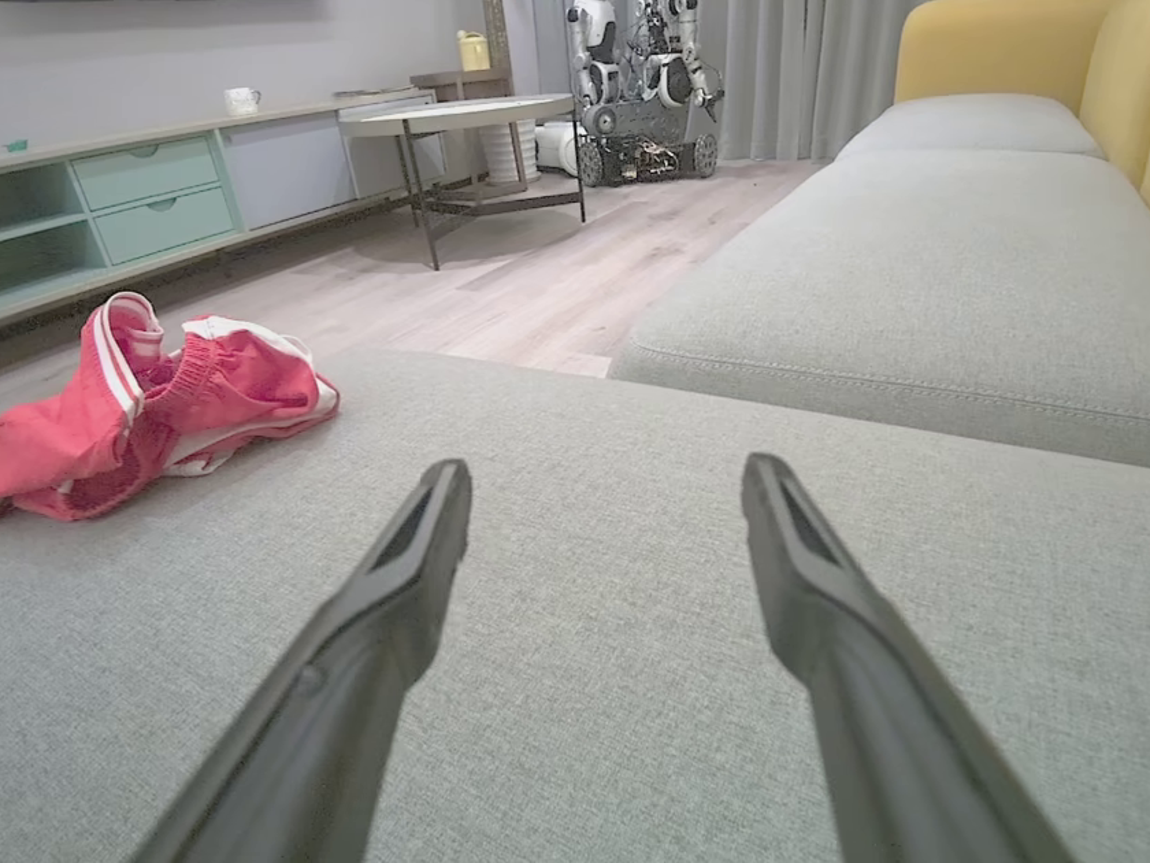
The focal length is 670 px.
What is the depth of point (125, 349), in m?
0.43
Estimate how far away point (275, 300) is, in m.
2.07
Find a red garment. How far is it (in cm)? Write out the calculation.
Pixel: (154, 413)
Edge pixels: (85, 327), (146, 484)
Size in pixels = √((146 - 85)² + (484 - 327)²) = 168 px
Physical size ≈ 10.7 cm
Distance from the camera = focal length × physical size / size in pixels = 670 × 10.7 / 168 = 42.7 cm
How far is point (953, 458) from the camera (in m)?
0.38
